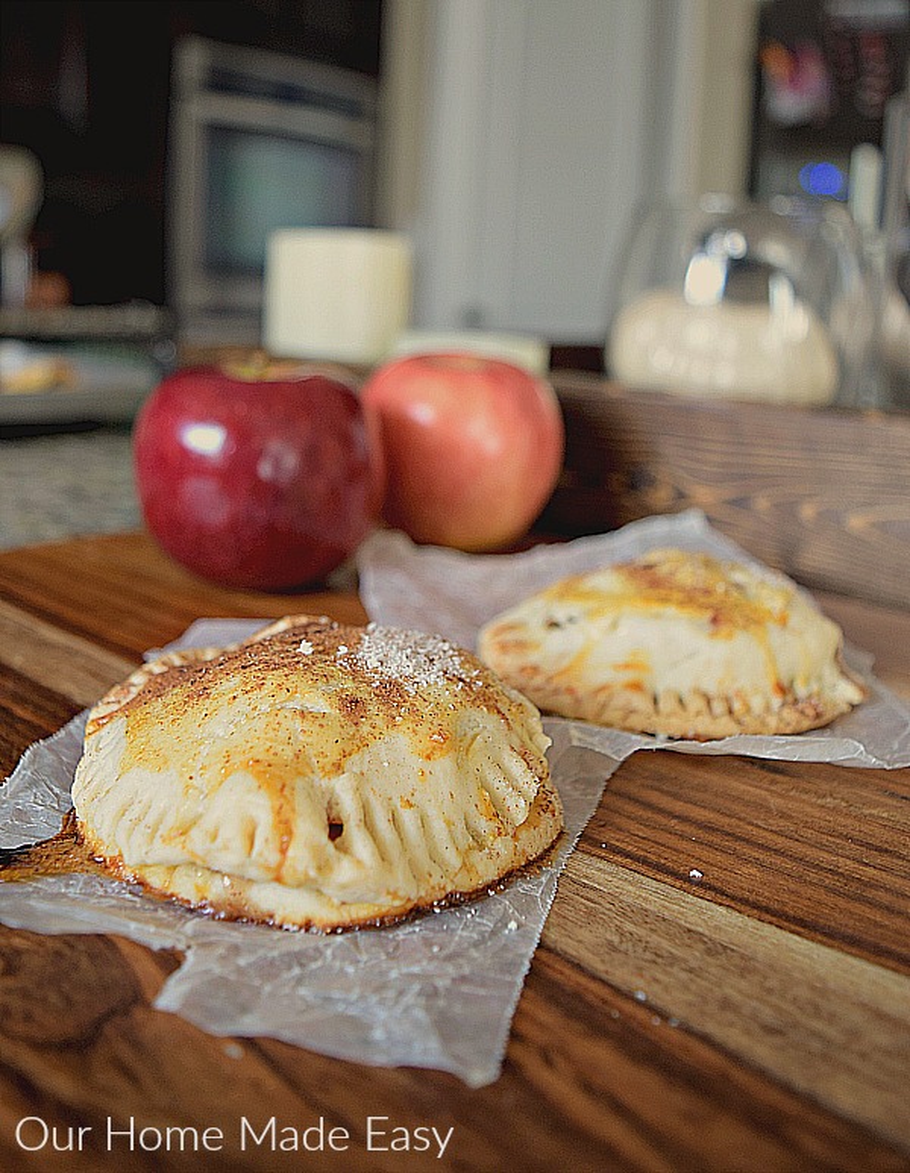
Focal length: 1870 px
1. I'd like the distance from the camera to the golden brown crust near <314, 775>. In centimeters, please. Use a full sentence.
The range from the camera to the golden brown crust near <314, 775> is 50.5 cm.
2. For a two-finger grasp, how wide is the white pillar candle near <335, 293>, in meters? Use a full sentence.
To fit around the white pillar candle near <335, 293>, the fingers should spread 0.072 m.
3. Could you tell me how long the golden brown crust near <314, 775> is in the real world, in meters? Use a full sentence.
From one end to the other, the golden brown crust near <314, 775> is roughly 0.129 m.
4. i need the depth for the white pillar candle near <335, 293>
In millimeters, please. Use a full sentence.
The distance from the camera to the white pillar candle near <335, 293> is 893 mm.
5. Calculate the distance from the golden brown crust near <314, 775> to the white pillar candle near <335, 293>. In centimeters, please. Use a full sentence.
The white pillar candle near <335, 293> lies at a distance from the golden brown crust near <314, 775> of about 43.3 cm.
